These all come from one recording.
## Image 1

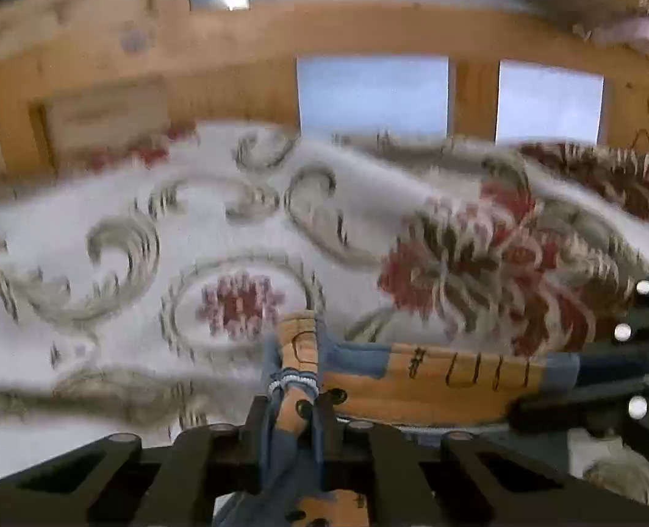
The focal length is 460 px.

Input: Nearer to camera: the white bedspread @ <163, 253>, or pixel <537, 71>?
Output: Pretty sure it's the white bedspread @ <163, 253>.
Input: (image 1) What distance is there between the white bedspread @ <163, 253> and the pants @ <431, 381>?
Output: That's roughly 16.2cm.
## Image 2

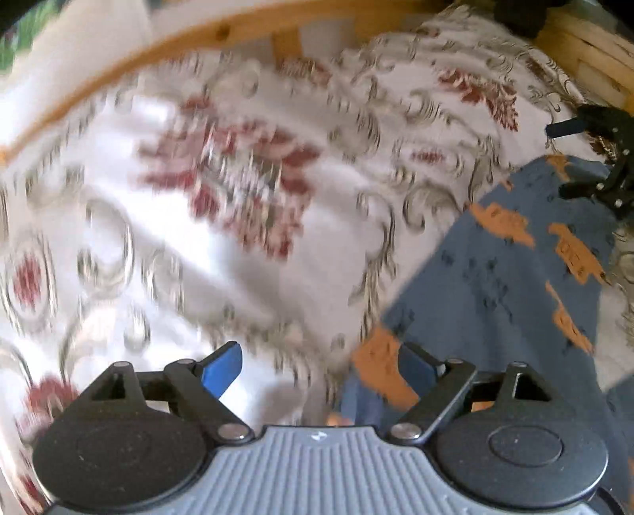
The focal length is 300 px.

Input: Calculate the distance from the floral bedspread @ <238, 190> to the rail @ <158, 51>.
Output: About 30.9cm apart.
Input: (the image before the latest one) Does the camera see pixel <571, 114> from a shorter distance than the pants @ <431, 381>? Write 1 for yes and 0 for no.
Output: 0
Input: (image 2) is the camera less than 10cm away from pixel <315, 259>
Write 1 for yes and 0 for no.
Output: 0
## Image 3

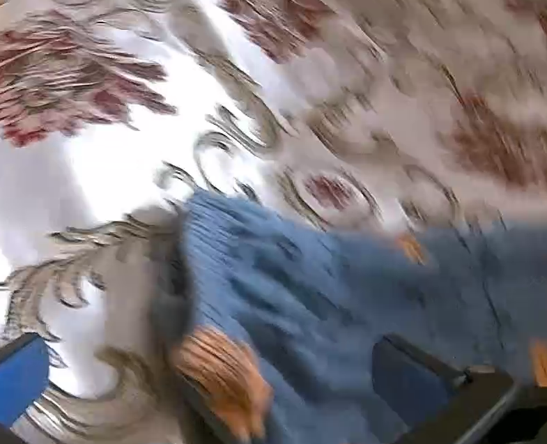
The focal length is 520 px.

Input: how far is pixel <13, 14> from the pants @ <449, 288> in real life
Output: Looks like 37.4cm.
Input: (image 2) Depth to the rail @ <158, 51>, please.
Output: Roughly 28.3cm.
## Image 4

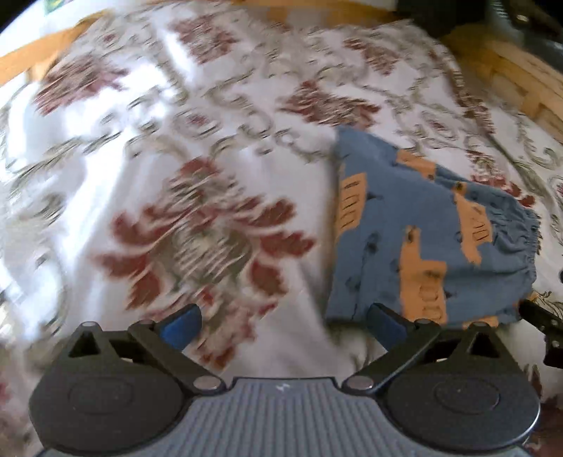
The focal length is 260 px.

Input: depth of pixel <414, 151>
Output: 30.4cm or so.
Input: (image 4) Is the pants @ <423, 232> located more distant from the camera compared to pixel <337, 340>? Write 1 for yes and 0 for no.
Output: 1
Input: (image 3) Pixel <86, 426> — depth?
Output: Around 15.0cm.
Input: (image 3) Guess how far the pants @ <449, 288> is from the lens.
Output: That's 26.3cm.
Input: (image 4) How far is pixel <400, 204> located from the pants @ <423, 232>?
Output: 2.8cm
